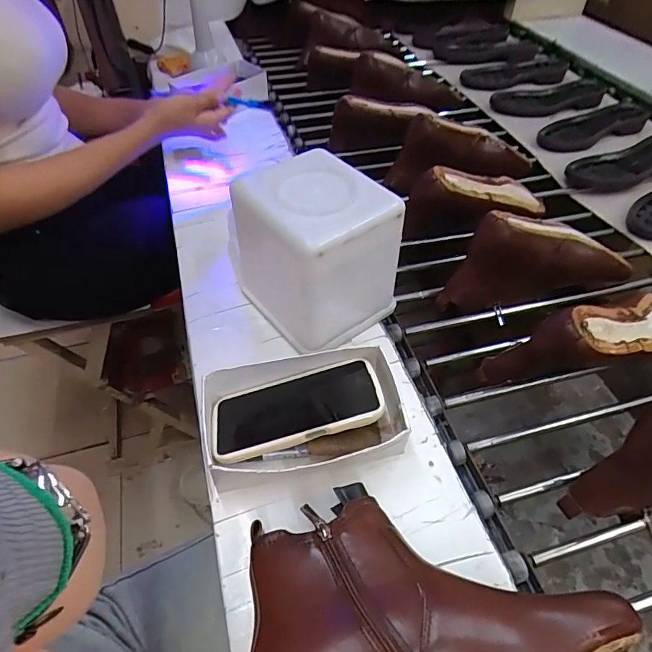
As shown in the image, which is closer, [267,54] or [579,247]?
[579,247]

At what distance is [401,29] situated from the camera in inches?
64.52

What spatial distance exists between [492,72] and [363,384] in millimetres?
1127

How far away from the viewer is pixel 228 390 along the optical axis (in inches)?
18.43

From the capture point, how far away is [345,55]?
1.15 meters

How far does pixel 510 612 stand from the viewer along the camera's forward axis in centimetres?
29.9

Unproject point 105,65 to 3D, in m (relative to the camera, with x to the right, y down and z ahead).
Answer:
(-0.644, -0.761, 1.306)

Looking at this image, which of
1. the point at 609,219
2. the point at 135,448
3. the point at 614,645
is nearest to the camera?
the point at 614,645

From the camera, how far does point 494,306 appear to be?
631 millimetres

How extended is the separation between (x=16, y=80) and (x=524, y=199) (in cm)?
73.1

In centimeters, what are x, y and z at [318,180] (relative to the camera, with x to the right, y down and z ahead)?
(-0.8, -16.0, 49.3)

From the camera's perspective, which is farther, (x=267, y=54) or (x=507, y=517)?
(x=267, y=54)

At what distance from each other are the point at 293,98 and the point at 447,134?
53.3cm

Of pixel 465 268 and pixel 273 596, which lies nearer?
pixel 273 596

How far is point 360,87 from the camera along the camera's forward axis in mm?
1051

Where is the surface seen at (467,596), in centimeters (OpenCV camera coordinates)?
(9.9, 19.0, 31.4)

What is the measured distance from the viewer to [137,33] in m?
1.25

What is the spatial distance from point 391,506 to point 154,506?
104.3 centimetres

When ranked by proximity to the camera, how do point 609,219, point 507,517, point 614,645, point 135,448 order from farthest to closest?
point 135,448 → point 609,219 → point 507,517 → point 614,645

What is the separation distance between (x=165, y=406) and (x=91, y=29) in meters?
1.00

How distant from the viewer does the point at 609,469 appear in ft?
1.38

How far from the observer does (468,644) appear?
292 mm

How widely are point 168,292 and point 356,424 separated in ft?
1.73
